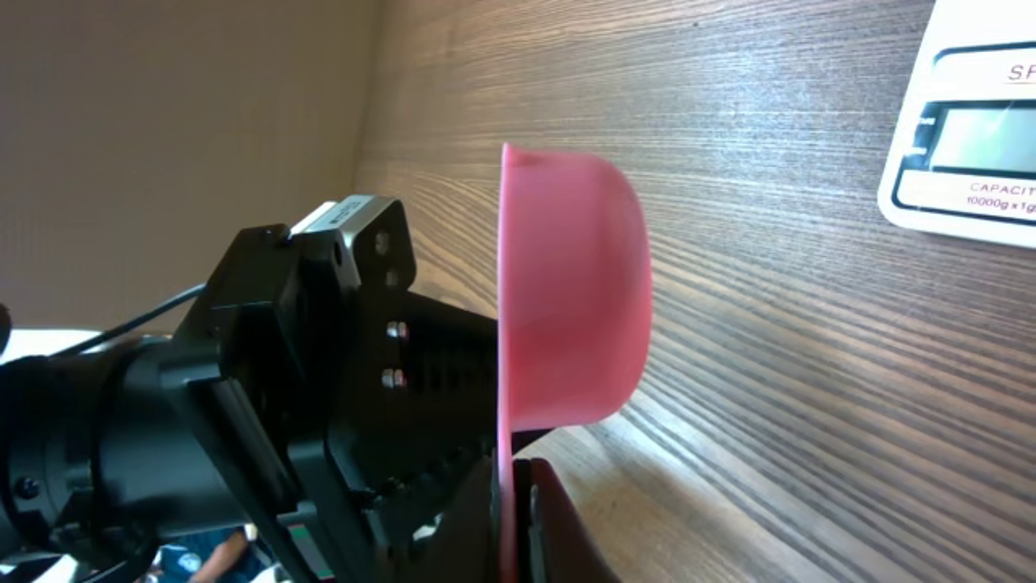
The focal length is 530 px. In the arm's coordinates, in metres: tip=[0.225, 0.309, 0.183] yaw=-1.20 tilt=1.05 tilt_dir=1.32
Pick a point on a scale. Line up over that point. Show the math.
Scale: at (959, 178)
Spot straight below the gripper: (911, 409)
Error right in the image ~ 0.025 m
Error up in the image ~ 0.083 m
Image right, in the arm's axes = (cos(yaw), sin(yaw)) = (cos(-1.20), sin(-1.20)) = (0.362, -0.932)
Image up, in the arm's axes = (-sin(yaw), cos(yaw)) = (0.932, 0.362)
Move = error right * image right + error up * image up = 0.025 * (0.362, -0.932) + 0.083 * (0.932, 0.362) = (0.086, 0.007) m
Goal = tip + move = (0.225, 0.309) + (0.086, 0.007) = (0.311, 0.316) m
Distance to move = sqrt(0.086**2 + 0.007**2) = 0.086 m
Lined up to begin with (within 0.02 m)? 0.086 >= 0.02, so no
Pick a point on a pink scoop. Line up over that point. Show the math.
Pink scoop: at (573, 256)
Spot straight below the gripper: (911, 409)
Error right in the image ~ -0.005 m
Error up in the image ~ 0.044 m
Image right, in the arm's axes = (cos(yaw), sin(yaw)) = (cos(-1.20), sin(-1.20)) = (0.362, -0.932)
Image up, in the arm's axes = (-sin(yaw), cos(yaw)) = (0.932, 0.362)
Move = error right * image right + error up * image up = -0.005 * (0.362, -0.932) + 0.044 * (0.932, 0.362) = (0.039, 0.021) m
Goal = tip + move = (0.225, 0.309) + (0.039, 0.021) = (0.264, 0.330) m
Distance to move = sqrt(0.039**2 + 0.021**2) = 0.044 m
Lined up to begin with (within 0.02 m)? 0.044 >= 0.02, so no
